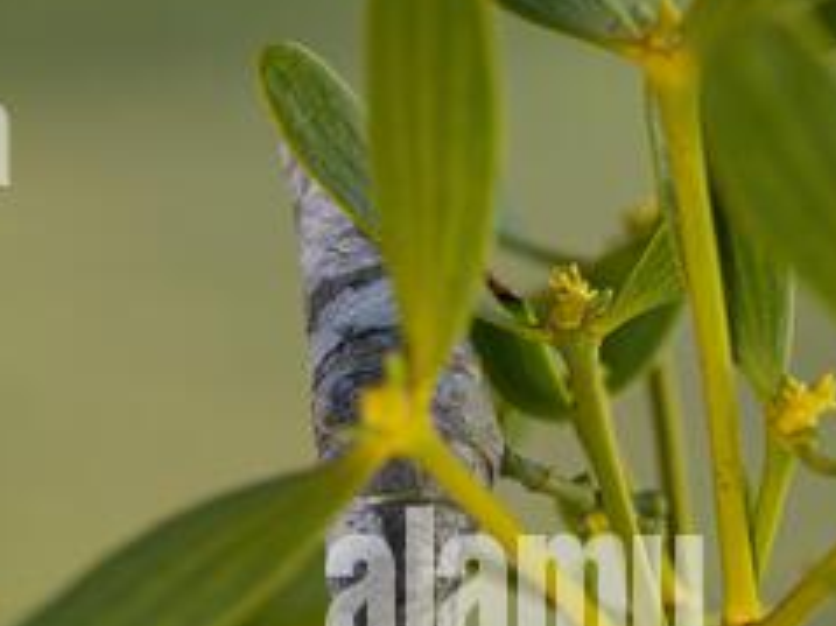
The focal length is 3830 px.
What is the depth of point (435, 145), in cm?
36.1
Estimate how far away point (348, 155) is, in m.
0.451
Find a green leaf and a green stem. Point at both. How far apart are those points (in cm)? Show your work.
Green leaf: pixel (431, 127), depth ~ 36.0 cm
Green stem: pixel (708, 323), depth ~ 39.2 cm
Offset across the image ~ 3.2 cm
Depth offset = 39.2 - 36.0 = 3.2 cm
Distance = sqrt(offset across the image**2 + depth offset**2) = sqrt(3.2**2 + 3.2**2) = 4.5 cm
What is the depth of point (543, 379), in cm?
50.6
